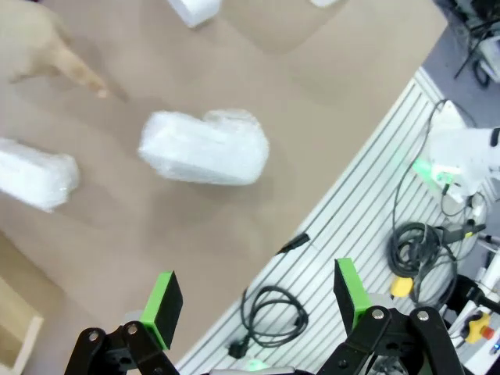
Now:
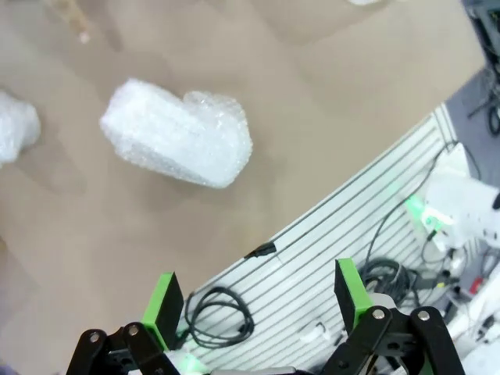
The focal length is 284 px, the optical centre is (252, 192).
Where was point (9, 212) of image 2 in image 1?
[62, 257]
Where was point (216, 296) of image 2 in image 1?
[266, 296]
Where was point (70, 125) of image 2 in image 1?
[106, 165]
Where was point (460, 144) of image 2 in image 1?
[449, 101]
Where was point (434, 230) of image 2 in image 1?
[447, 184]
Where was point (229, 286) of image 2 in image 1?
[276, 283]
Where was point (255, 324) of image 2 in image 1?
[309, 314]
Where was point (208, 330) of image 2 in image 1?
[267, 331]
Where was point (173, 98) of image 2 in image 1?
[196, 120]
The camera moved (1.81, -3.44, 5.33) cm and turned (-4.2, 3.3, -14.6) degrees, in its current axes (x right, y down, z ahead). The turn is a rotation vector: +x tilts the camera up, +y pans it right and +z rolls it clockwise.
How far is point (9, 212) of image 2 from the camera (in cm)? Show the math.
Match in image 1: (62, 257)
Lens distortion: too large to triangulate
Depth by eye ≈ 29.7 cm
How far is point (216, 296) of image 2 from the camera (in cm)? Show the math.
Match in image 1: (266, 296)
Lens distortion: too large to triangulate
Depth by eye ≈ 54.3 cm
